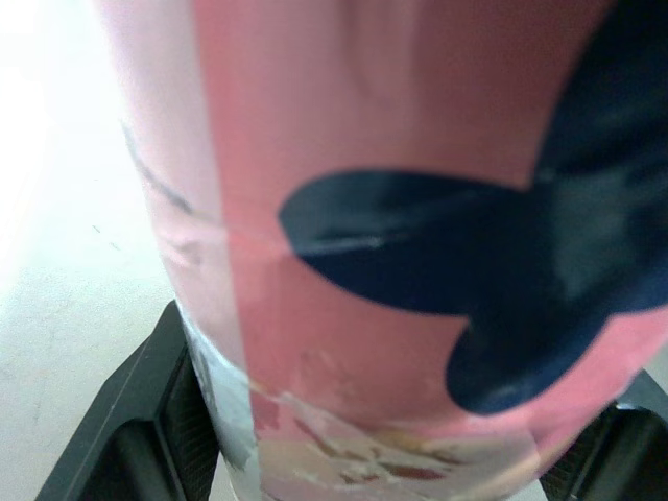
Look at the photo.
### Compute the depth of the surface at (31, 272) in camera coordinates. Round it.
12cm.

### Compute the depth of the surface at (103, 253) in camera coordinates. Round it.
12cm.

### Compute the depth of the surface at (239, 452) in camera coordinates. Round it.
7cm.

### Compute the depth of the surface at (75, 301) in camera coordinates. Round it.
12cm.

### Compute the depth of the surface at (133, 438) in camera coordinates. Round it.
6cm.

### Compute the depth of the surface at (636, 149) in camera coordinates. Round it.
5cm.

